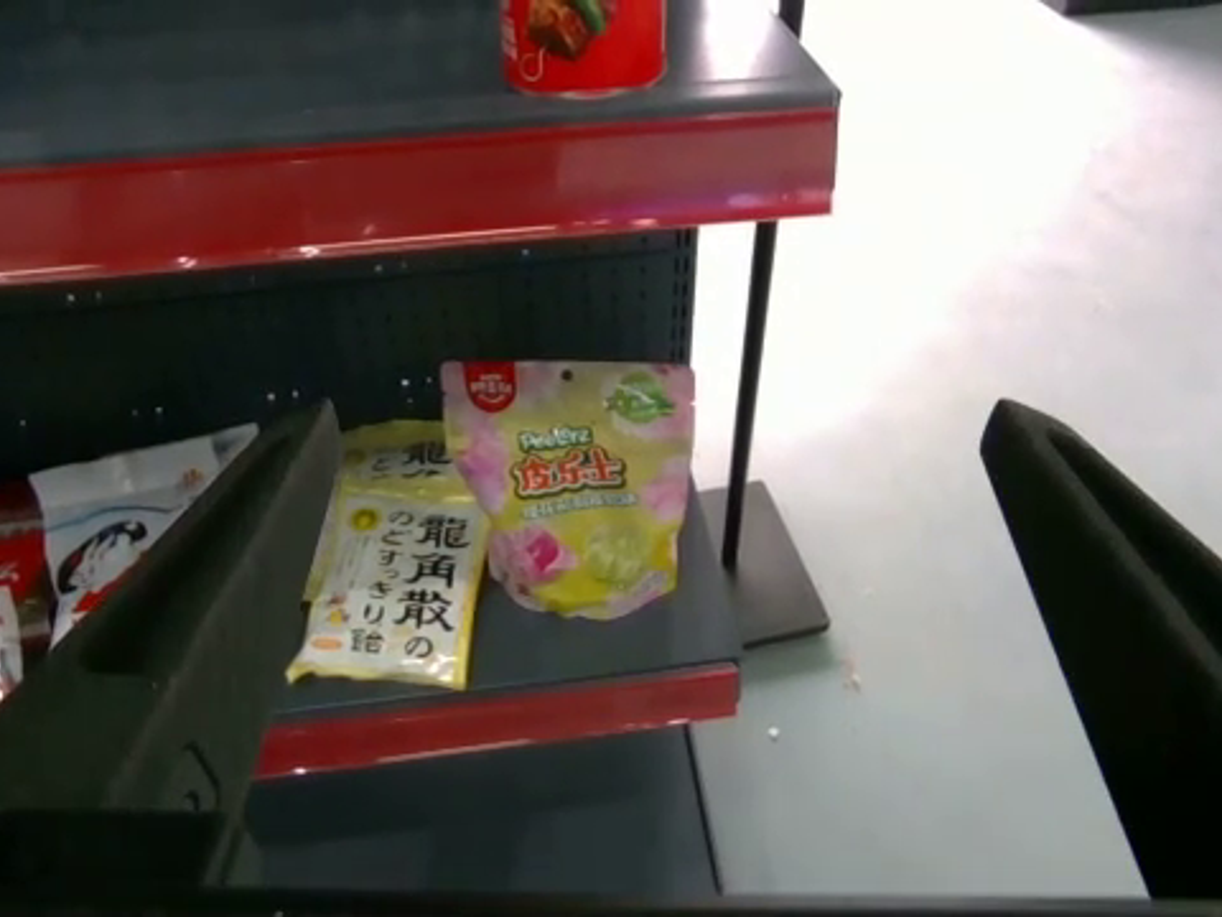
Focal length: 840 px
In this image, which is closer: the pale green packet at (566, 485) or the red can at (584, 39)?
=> I'd say the red can.
